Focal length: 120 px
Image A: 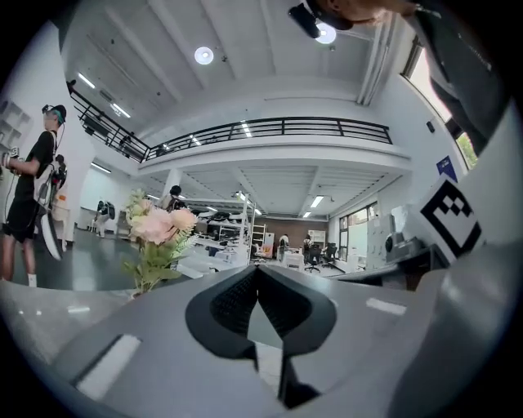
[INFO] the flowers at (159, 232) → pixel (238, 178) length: 3.21 m
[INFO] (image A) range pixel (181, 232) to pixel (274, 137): 2.38 m
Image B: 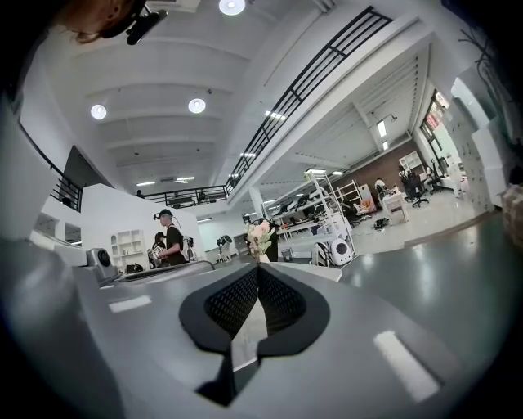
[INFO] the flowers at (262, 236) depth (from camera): 0.67 m
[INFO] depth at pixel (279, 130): 2.40 m
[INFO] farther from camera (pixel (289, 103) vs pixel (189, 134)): Pixel (189, 134)
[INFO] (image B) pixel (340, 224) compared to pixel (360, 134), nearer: Pixel (340, 224)
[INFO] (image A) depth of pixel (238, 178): 3.27 m
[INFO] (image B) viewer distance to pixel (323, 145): 3.11 m
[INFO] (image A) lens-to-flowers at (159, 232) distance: 0.19 m
